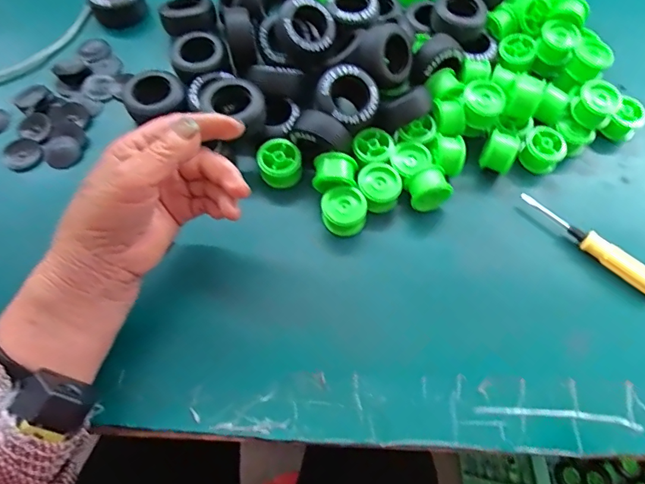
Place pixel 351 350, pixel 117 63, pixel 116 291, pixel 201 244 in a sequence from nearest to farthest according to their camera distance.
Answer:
pixel 116 291
pixel 351 350
pixel 201 244
pixel 117 63

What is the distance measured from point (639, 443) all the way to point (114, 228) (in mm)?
359

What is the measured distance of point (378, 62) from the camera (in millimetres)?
360

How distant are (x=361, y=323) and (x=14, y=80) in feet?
1.138

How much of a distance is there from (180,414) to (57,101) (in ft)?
0.895

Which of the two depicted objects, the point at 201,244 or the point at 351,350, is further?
the point at 201,244

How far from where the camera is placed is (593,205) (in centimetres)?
36.6

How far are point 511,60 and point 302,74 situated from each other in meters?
0.196

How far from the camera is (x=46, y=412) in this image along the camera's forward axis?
228 mm

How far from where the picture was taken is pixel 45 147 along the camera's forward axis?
1.252ft

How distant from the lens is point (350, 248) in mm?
367

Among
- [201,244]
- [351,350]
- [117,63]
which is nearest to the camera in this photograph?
[351,350]

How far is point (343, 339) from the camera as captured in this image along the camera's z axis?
0.329 m

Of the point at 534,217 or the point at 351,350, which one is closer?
the point at 351,350

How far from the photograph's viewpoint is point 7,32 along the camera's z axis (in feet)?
1.436

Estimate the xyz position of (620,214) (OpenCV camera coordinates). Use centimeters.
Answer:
(25.1, -2.3, 36.2)

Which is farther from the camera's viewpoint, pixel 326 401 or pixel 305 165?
pixel 305 165

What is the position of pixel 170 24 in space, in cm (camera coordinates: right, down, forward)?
(-12.9, -18.6, 40.0)

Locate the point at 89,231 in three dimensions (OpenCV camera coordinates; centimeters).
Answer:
(-12.8, -0.6, 26.2)

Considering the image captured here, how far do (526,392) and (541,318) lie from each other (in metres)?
0.059

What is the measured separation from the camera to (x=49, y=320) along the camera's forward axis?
0.870 feet

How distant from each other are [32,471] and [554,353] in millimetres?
323

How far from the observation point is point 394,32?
0.358 meters
